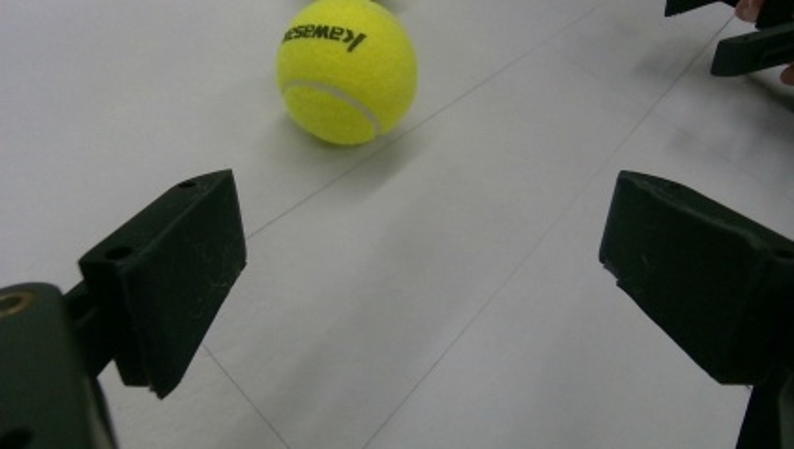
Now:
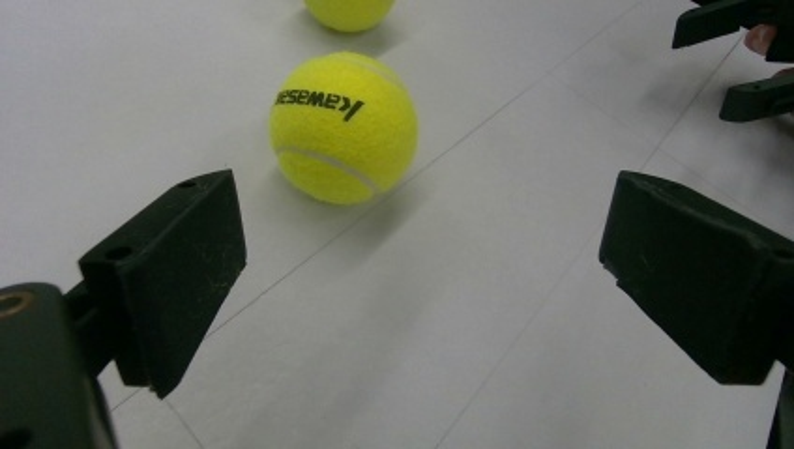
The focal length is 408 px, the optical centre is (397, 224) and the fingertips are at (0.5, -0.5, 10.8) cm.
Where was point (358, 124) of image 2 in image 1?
[361, 55]
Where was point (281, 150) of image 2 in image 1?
[288, 85]
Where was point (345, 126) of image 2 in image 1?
[348, 57]
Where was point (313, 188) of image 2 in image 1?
[318, 122]
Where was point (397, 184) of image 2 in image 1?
[399, 129]
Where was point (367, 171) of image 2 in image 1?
[370, 103]
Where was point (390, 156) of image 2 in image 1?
[391, 89]
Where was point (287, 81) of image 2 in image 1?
[293, 21]
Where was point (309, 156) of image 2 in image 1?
[315, 87]
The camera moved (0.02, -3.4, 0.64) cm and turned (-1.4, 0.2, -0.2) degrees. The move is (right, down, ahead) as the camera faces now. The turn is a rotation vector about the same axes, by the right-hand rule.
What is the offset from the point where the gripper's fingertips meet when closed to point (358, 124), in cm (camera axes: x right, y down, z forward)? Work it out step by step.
In image 1: (361, 55)
Lens distortion: small
Corrected for the turn = (361, 55) rotated by (1.4, -0.2, 0.2) degrees = (360, 43)
Shift in y = 43 - 124 = -81 px
Pixels from centre = 43 - 224 = -181 px
Depth = (focal length × move down - pixels from centre × move ahead) / shift = (408 × (-3.4) - (-181) × 0.64) / (-81) = (-1387.2 - (-115.84)) / (-81) = -1271.36 / (-81) = 15.7 cm
Right of the camera = (x - centre x) × depth / focal length = (358 - 397) × 15.7 / 408 = -1.5 cm
Down from the camera = (y - centre y) × depth / focal length = (124 - 224) × 15.7 / 408 = -3.8 cm
Offset = (right, down, depth) - fingertips = (-1.5, -3.8, 15.7) - (0.5, -0.5, 10.8) = (-2.0, -3.3, 4.9) cm
Between the fingers? no
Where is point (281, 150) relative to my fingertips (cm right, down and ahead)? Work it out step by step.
In image 1: (288, 85)
Lens distortion: small
Corrected for the turn = (288, 85) rotated by (1.4, -0.2, 0.2) degrees = (286, 73)
Shift in y = 73 - 150 = -77 px
Pixels from centre = 73 - 224 = -151 px
Depth = (focal length × move down - pixels from centre × move ahead) / shift = (408 × (-3.4) - (-151) × 0.64) / (-77) = (-1387.2 - (-96.64)) / (-77) = -1290.56 / (-77) = 16.8 cm
Right of the camera = (x - centre x) × depth / focal length = (281 - 397) × 16.8 / 408 = -4.8 cm
Down from the camera = (y - centre y) × depth / focal length = (150 - 224) × 16.8 / 408 = -3.0 cm
Offset = (right, down, depth) - fingertips = (-4.8, -3.0, 16.8) - (0.5, -0.5, 10.8) = (-5.3, -2.5, 6.0) cm
Between the fingers? no
